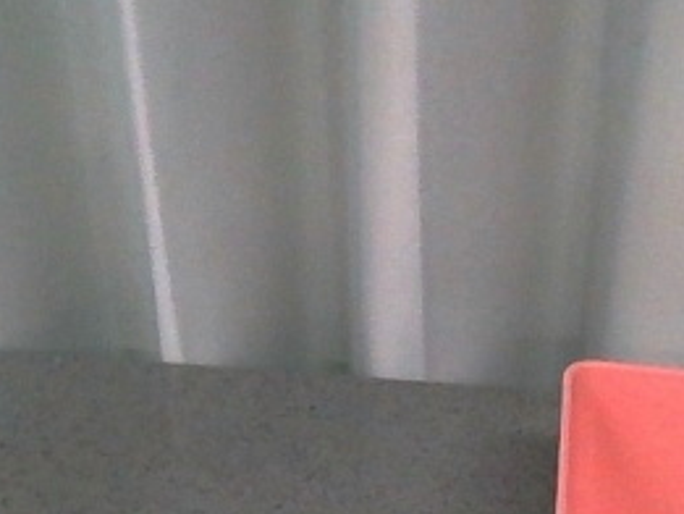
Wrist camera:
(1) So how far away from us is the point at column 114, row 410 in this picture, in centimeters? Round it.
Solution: 65 centimeters.
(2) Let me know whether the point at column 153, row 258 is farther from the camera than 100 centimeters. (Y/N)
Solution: N.
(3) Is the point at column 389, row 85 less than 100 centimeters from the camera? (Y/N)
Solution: Y.
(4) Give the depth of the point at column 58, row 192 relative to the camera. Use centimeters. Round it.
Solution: 71 centimeters.
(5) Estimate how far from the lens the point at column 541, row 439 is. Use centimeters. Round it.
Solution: 61 centimeters.
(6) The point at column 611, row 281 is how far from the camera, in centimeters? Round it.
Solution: 65 centimeters.
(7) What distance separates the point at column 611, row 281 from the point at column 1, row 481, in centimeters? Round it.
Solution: 38 centimeters.
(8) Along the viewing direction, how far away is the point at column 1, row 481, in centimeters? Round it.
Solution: 60 centimeters.
